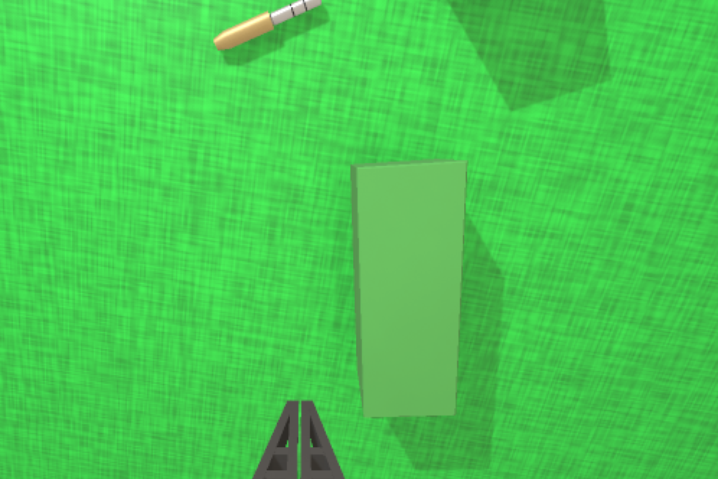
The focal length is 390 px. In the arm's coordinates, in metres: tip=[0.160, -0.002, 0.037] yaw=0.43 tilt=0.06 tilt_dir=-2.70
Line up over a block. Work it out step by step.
Block: pixel (408, 284)
Going straight down, the gripper lands at: (312, 294)
Error right in the image: about 0.053 m
Error up in the image: about 0.029 m
Image right, in the arm's axes = (cos(yaw), sin(yaw)) = (cos(0.43), sin(0.43)) = (0.909, 0.417)
Image up, in the arm's axes = (-sin(yaw), cos(yaw)) = (-0.417, 0.909)
Move = error right * image right + error up * image up = 0.053 * (0.909, 0.417) + 0.029 * (-0.417, 0.909) = (0.036, 0.048) m
Goal = tip + move = (0.160, -0.002) + (0.036, 0.048) = (0.196, 0.046) m
Length of the move = sqrt(0.036^2 + 0.048^2) = 0.060 m
Already lined up (within 0.02 m)? 0.060 >= 0.02, so no
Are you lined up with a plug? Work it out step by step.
Plug: pixel (264, 22)
Going straight down, the gripper lands at: (312, 294)
Error right in the image: about -0.031 m
Error up in the image: about 0.165 m
Image right, in the arm's axes = (cos(yaw), sin(yaw)) = (cos(0.43), sin(0.43)) = (0.909, 0.417)
Image up, in the arm's axes = (-sin(yaw), cos(yaw)) = (-0.417, 0.909)
Move = error right * image right + error up * image up = -0.031 * (0.909, 0.417) + 0.165 * (-0.417, 0.909) = (-0.097, 0.137) m
Goal = tip + move = (0.160, -0.002) + (-0.097, 0.137) = (0.063, 0.135) m
Length of the move = sqrt((-0.097)^2 + 0.137^2) = 0.168 m
Lined up (within 0.02 m)? 0.168 >= 0.02, so no
